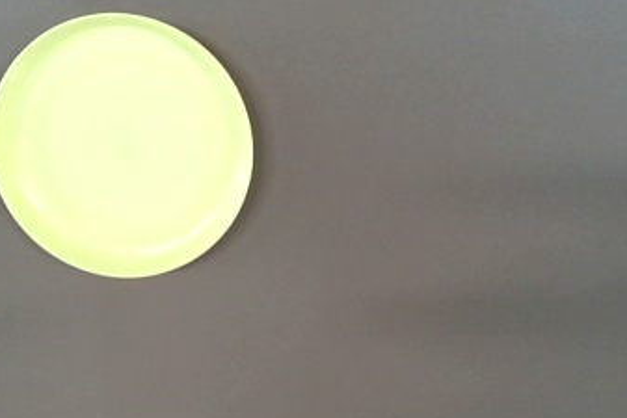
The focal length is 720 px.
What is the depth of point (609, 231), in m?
0.524
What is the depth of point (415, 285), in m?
0.542
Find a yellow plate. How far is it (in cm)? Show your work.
Location: (120, 123)
Edge pixels: (120, 13), (120, 275)
Size in the image = 275 - 13 = 262 px
Physical size: about 18.4 cm
Depth = focal length * physical size / size in the image = 720 * 18.4 / 262 = 50.6 cm
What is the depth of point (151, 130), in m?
0.510
